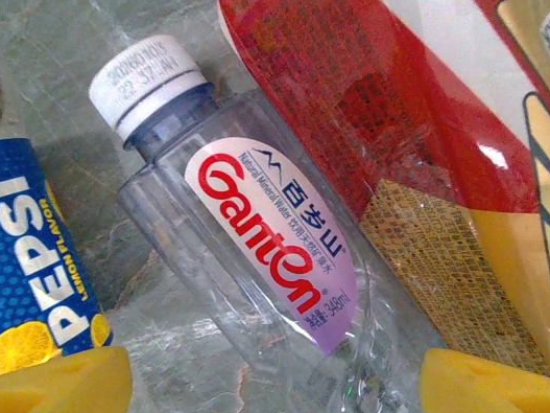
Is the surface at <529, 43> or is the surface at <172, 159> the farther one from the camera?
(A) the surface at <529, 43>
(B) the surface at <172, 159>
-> (B)
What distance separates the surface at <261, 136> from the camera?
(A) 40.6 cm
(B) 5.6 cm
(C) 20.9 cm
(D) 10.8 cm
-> (D)
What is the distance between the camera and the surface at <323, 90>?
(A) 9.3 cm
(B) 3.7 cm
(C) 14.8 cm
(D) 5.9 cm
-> (A)
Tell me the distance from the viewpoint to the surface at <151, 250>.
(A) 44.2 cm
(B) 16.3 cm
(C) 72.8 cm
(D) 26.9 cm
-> (B)
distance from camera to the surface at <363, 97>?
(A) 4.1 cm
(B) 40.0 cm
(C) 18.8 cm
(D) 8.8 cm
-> (D)
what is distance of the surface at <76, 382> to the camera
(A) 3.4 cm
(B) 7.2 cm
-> (B)
